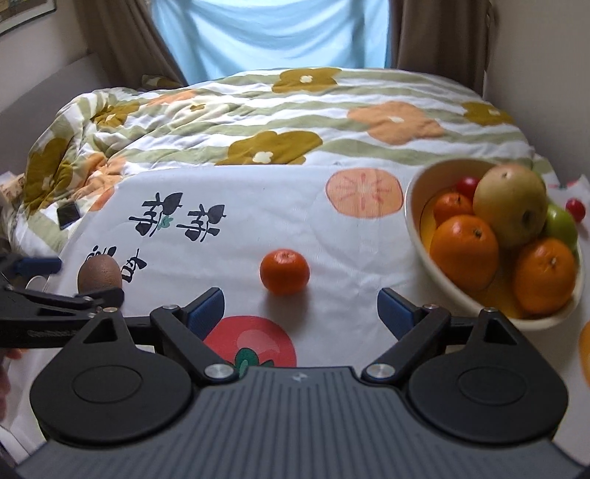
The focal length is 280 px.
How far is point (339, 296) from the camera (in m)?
0.206
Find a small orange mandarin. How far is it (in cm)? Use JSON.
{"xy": [284, 272], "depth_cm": 19.6}
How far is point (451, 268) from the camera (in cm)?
17.1
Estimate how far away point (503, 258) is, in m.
0.182
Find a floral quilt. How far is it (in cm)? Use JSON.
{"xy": [257, 122], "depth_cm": 82.5}
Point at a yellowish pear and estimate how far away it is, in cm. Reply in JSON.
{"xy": [510, 204], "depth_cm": 16.4}
